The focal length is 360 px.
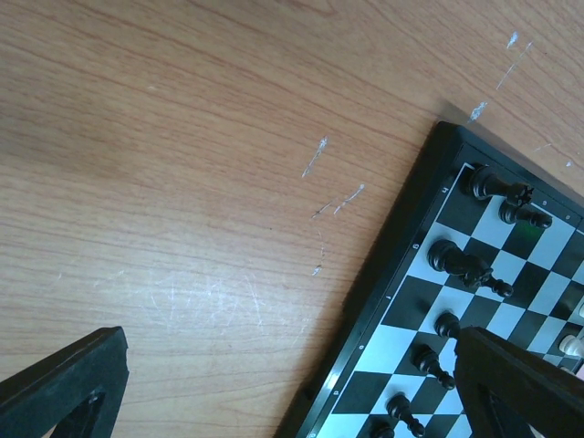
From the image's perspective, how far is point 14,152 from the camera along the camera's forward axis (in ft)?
0.388

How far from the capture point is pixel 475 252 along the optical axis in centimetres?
20.5

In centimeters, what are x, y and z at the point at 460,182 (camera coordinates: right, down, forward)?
(8.7, -1.9, 18.0)

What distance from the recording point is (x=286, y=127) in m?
0.152

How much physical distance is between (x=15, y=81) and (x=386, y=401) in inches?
9.62

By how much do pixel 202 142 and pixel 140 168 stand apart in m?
0.025

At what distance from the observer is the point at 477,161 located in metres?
0.180

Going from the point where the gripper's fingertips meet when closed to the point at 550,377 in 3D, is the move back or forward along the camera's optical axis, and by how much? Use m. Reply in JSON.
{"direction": "back", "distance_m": 0.030}

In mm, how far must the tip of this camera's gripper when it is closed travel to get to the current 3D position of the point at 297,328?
103

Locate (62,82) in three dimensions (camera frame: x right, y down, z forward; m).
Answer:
(-0.075, -0.046, 0.117)

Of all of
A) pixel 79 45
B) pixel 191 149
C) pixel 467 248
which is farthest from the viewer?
pixel 467 248

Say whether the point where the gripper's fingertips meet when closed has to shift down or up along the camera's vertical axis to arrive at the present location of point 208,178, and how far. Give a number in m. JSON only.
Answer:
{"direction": "up", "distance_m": 0.052}

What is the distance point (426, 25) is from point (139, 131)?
133 mm

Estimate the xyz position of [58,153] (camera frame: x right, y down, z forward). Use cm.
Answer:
(-8.0, -2.3, 12.3)

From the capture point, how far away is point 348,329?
0.195 meters

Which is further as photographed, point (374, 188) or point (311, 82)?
point (374, 188)

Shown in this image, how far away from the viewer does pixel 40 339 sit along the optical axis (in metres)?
0.144

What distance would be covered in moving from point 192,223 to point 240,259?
0.095ft

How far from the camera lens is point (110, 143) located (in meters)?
0.129

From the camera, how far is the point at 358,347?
0.640 ft

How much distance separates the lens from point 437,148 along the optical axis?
0.177 metres

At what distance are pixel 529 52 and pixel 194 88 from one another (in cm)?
17.8

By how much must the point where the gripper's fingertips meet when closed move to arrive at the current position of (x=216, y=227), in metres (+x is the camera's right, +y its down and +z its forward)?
(-0.032, -0.031, 0.061)

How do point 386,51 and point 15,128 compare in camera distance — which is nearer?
point 15,128

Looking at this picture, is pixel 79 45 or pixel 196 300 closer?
pixel 79 45

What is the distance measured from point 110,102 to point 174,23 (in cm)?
3.5

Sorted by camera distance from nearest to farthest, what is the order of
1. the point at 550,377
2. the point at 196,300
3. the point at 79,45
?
1. the point at 550,377
2. the point at 79,45
3. the point at 196,300
